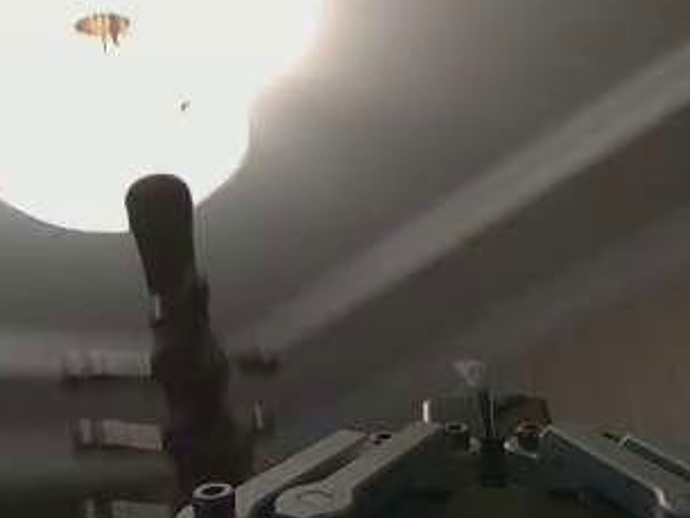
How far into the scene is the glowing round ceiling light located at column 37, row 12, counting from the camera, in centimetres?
204.5 centimetres
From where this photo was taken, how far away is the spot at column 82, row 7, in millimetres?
2064 millimetres
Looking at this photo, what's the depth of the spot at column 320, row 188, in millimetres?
3134 millimetres
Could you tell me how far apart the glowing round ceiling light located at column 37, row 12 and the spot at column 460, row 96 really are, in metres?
1.276 metres
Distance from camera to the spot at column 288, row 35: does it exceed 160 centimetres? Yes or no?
yes
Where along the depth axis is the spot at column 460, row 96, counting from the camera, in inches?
108.5 inches
